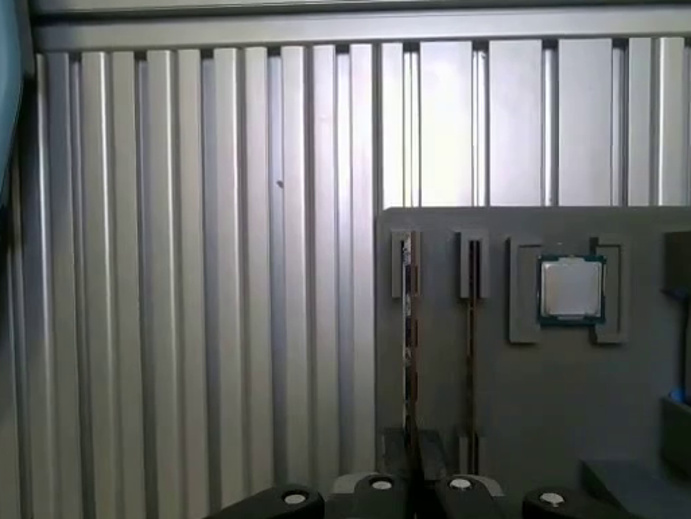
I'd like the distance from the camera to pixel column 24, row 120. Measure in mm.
325mm
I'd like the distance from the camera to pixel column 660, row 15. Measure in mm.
291mm
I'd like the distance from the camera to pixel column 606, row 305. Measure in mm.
278mm
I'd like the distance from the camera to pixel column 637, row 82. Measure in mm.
292mm
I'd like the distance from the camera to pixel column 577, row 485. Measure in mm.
289mm
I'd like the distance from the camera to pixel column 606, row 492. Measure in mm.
257mm
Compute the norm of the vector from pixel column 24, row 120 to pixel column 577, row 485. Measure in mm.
385mm
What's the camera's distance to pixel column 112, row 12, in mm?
321mm
